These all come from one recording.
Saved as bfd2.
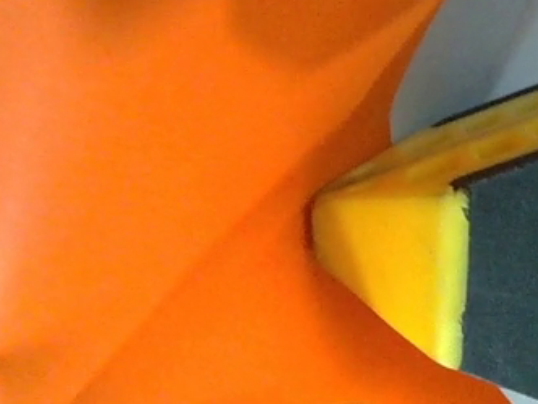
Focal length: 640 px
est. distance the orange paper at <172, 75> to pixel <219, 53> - 10 mm.
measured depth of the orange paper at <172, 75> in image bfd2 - 108 mm.
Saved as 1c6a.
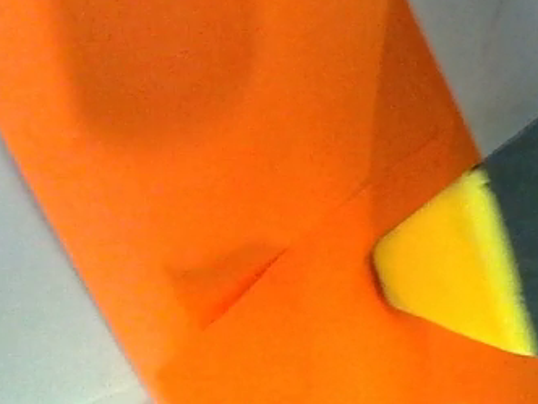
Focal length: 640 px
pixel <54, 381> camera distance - 114 mm.
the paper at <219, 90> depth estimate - 132 mm.
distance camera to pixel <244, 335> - 129 mm.
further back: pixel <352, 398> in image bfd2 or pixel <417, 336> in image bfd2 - Pixel <352, 398> in image bfd2.
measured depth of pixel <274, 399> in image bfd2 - 140 mm.
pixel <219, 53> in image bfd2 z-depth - 113 mm.
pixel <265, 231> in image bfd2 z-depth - 129 mm.
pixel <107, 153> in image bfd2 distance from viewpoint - 103 mm.
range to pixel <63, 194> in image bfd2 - 100 mm.
